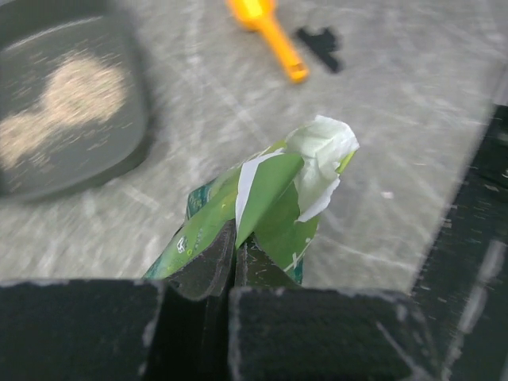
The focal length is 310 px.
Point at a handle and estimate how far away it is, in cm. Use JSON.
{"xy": [272, 32], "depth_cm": 46.2}
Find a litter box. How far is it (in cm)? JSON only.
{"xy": [75, 114], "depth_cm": 48.2}
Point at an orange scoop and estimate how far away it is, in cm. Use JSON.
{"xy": [252, 13], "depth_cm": 47.2}
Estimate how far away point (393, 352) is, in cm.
3.0
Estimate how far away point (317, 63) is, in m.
0.484
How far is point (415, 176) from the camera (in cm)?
41.5
